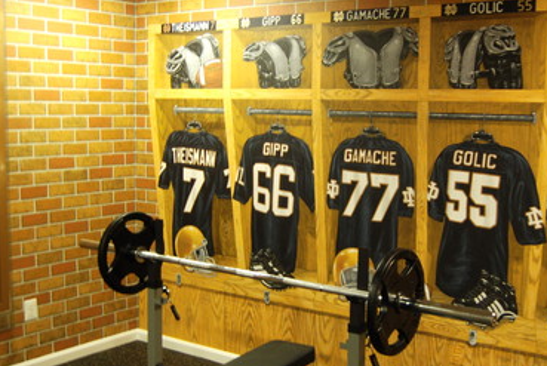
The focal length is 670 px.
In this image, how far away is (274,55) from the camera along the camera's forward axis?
4185 mm

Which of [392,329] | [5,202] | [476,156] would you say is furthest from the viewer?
[5,202]

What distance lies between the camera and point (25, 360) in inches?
176

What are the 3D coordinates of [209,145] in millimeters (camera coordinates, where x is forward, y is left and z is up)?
(4581, 430, 252)

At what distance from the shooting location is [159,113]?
4.77 meters

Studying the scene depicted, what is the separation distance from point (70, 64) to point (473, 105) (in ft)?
8.69

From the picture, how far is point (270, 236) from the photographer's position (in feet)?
14.2

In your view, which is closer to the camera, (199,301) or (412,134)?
(412,134)

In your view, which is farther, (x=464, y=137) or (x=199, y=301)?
(x=199, y=301)

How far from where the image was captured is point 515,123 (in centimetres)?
352

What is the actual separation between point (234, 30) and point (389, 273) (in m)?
2.28

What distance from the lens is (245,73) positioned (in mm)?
4421

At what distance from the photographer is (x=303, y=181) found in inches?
164

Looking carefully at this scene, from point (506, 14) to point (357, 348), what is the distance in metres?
1.90

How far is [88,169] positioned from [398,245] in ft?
7.26

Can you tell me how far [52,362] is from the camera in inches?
180

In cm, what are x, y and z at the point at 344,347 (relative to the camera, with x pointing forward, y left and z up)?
(283, -30, -70)

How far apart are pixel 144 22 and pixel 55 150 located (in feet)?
3.75

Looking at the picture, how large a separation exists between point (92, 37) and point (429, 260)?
2717 mm

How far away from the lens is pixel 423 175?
12.1 ft

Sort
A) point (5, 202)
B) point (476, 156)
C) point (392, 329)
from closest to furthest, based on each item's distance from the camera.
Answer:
1. point (392, 329)
2. point (476, 156)
3. point (5, 202)

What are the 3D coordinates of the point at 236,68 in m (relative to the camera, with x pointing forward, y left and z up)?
(4.43, 0.24, 0.75)
